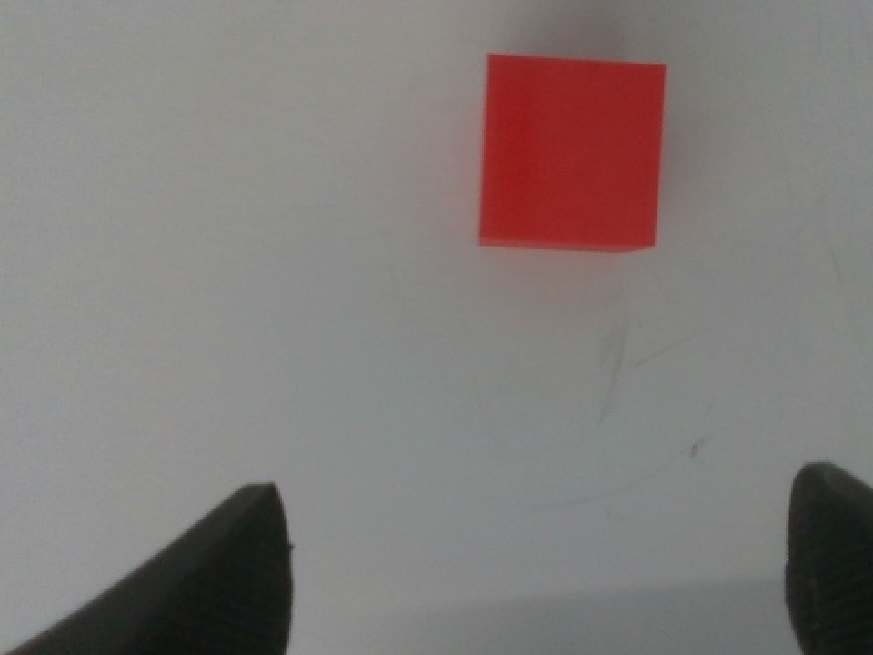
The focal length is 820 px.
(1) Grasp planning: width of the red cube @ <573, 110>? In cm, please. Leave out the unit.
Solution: 4.7
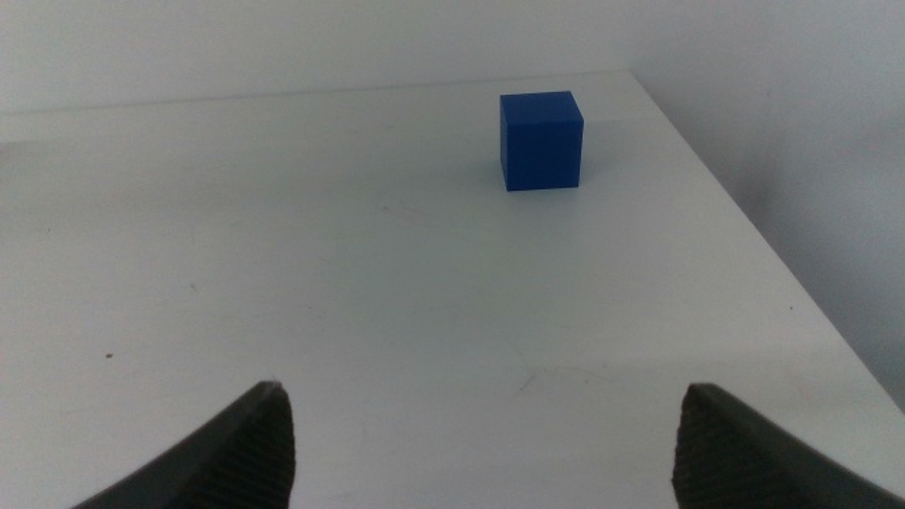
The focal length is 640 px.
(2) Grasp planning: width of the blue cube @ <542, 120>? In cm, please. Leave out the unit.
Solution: 5.4
